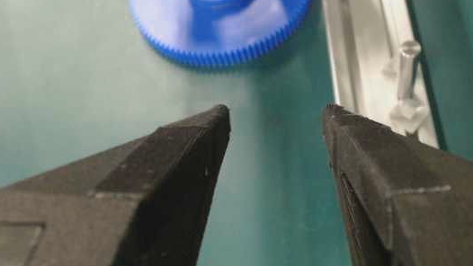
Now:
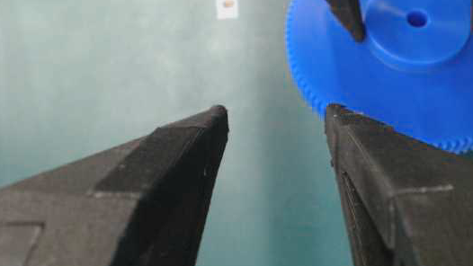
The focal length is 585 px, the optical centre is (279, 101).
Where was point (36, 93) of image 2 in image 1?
[24, 82]
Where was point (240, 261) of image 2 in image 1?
[235, 259]
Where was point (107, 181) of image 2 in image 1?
on the gripper
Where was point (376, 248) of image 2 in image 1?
on the gripper
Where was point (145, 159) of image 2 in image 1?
on the gripper
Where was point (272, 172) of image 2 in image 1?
[266, 169]
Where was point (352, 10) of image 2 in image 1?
moved
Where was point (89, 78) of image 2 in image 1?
[78, 67]
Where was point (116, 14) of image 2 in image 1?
out of view
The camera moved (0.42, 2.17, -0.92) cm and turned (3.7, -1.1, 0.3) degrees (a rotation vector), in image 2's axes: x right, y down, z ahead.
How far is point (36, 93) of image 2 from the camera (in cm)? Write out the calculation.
In image 1: (24, 82)
Lens distortion: small
With the camera's turn undone = (24, 82) rotated by (-3.7, 1.1, -0.3) degrees = (37, 121)
Parallax in y = 121 - 93 = 28 px
Pixels from centre = 121 - 101 = 20 px
Depth = (focal length * move down - pixels from centre * move ahead) / parallax = (585 * 2.17 - 20 * (-0.92)) / 28 = (1269.45 - (-18.4)) / 28 = 1287.85 / 28 = 46.0 cm
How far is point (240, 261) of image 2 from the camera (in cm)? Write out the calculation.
In image 1: (235, 259)
Lens distortion: small
With the camera's turn undone = (235, 259) rotated by (-3.7, 1.1, -0.3) degrees = (246, 300)
Parallax in y = 300 - 261 = 39 px
Pixels from centre = 300 - 101 = 199 px
Depth = (focal length * move down - pixels from centre * move ahead) / parallax = (585 * 2.17 - 199 * (-0.92)) / 39 = (1269.45 - (-183.08)) / 39 = 1452.53 / 39 = 37.2 cm
